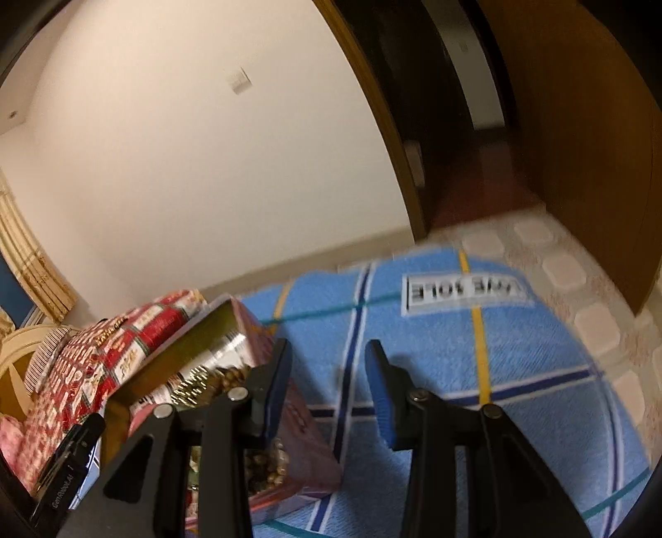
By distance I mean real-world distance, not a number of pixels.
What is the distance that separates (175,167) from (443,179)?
1.731 metres

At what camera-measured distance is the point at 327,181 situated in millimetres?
1049

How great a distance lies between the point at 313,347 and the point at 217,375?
79mm

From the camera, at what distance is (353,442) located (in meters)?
0.116

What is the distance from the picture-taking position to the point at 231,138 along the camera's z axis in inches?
36.77

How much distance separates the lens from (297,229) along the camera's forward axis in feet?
4.040

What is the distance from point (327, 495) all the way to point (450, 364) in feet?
0.314

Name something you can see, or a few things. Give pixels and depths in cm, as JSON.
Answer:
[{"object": "label", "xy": [464, 290], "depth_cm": 14.8}]

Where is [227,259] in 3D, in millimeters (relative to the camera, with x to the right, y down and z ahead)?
(-560, -136, 1408)

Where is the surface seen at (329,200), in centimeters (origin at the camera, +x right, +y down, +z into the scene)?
(2.7, -37.3, 111.3)

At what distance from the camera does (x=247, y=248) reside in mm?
1337

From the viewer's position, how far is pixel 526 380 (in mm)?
89

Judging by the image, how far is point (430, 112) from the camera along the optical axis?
185.1cm

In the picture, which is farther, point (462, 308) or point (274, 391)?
point (462, 308)

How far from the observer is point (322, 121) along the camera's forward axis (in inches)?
34.16

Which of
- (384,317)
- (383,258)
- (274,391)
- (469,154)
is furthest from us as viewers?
(469,154)

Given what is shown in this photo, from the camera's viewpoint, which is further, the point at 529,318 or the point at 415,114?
the point at 415,114

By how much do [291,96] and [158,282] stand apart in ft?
5.120
